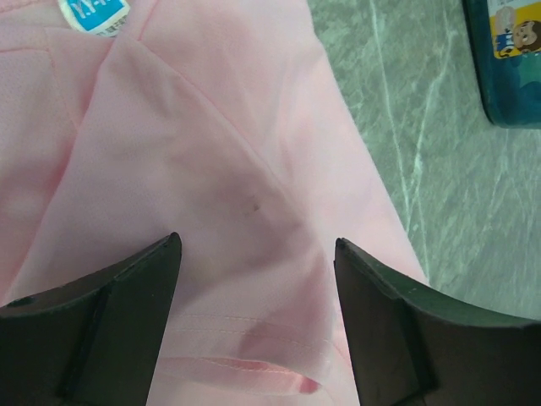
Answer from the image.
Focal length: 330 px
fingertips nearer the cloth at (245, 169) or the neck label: The cloth
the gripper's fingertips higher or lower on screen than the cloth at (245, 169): Lower
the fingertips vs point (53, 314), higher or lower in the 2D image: Higher
